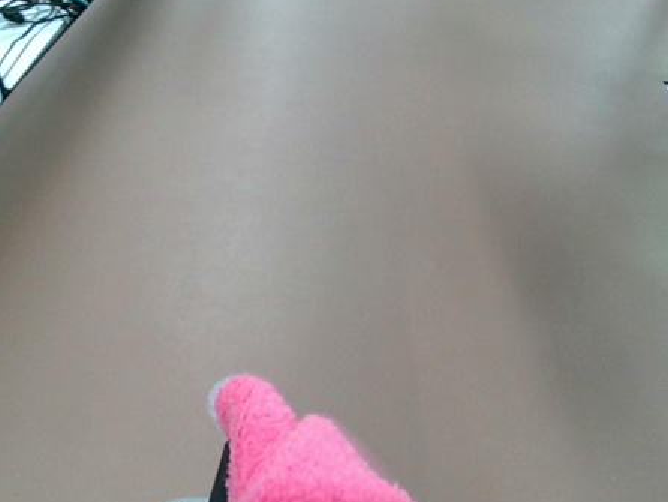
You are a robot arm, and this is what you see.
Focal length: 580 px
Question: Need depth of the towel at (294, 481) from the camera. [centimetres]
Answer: 10.9 centimetres

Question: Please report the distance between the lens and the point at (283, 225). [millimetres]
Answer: 582 millimetres

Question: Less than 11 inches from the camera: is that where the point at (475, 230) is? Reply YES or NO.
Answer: NO

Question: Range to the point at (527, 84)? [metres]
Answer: 0.861 metres

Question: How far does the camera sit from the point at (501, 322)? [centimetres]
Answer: 52.0 centimetres

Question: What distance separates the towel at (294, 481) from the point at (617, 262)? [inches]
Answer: 22.2 inches

